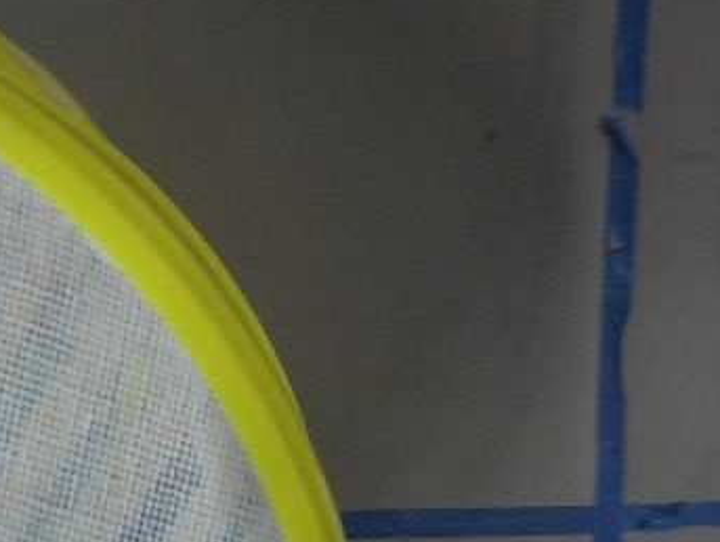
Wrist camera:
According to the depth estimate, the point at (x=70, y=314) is 146 millimetres from the camera.
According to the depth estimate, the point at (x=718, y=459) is 337 millimetres from the camera.
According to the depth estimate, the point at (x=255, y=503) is 148 millimetres from the camera.
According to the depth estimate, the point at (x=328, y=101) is 309 millimetres from the camera.
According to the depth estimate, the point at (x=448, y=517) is 327 millimetres from the camera.
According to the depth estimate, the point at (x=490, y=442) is 326 millimetres from the camera.
